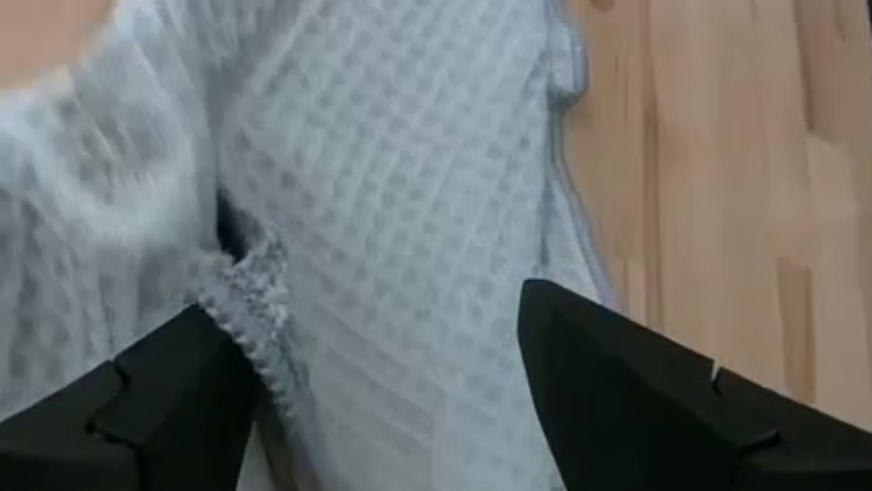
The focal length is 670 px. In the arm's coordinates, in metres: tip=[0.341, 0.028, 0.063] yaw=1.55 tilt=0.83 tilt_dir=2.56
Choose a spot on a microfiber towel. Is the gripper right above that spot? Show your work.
Microfiber towel: at (324, 81)
Spot straight below the gripper: (251, 353)
Error right in the picture ≈ 0.013 m
Error up in the picture ≈ 0.069 m
Picture right, in the arm's axes = (cos(yaw), sin(yaw)) = (cos(1.55), sin(1.55)) = (0.021, 1.000)
Picture up, in the arm's axes = (-sin(yaw), cos(yaw)) = (-1.000, 0.021)
Move = error right * picture right + error up * picture up = 0.013 * (0.021, 1.000) + 0.069 * (-1.000, 0.021) = (-0.069, 0.014) m
Goal = tip + move = (0.341, 0.028) + (-0.069, 0.014) = (0.272, 0.042) m
Length of the move = sqrt((-0.069)^2 + 0.014^2) = 0.070 m
Lined up (within 0.02 m)? 0.070 >= 0.02, so no
